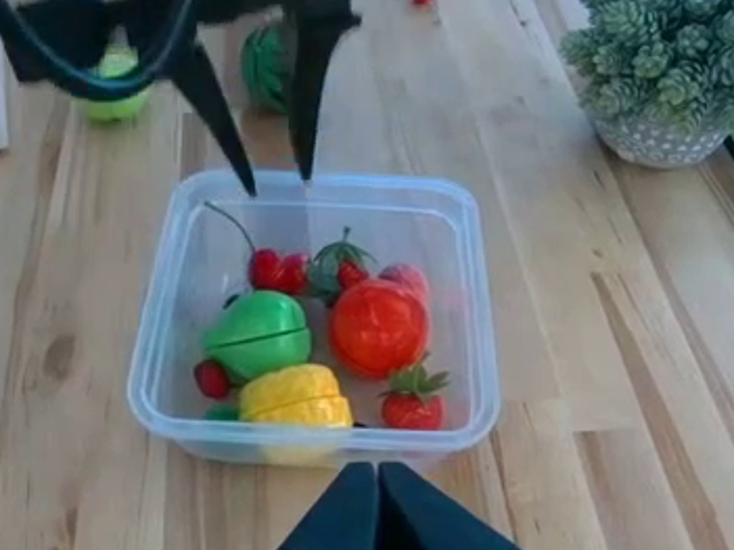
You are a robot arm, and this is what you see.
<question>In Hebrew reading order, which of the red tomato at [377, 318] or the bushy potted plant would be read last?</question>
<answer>The red tomato</answer>
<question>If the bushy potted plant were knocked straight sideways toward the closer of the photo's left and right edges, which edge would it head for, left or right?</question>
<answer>Right</answer>
